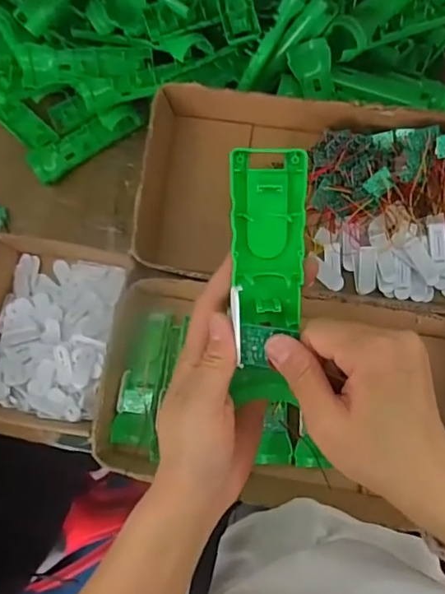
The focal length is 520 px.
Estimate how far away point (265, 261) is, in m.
0.294
